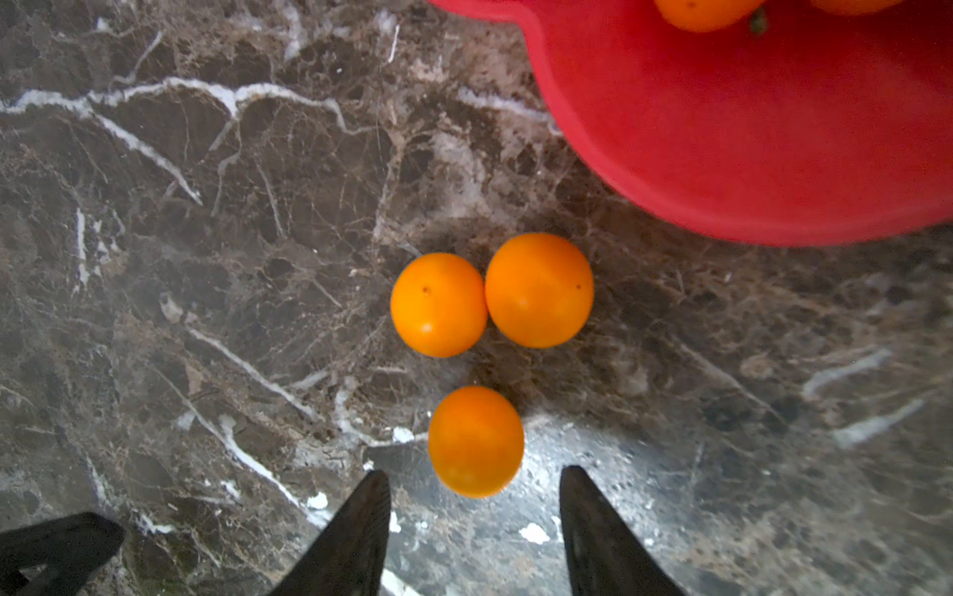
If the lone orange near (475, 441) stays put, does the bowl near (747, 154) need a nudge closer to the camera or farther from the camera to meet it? Farther
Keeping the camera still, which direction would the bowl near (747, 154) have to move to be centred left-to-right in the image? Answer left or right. Left
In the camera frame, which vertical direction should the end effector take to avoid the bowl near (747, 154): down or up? Down
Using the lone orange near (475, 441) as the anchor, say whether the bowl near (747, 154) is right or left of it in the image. Right
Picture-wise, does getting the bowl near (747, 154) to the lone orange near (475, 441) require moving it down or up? Down
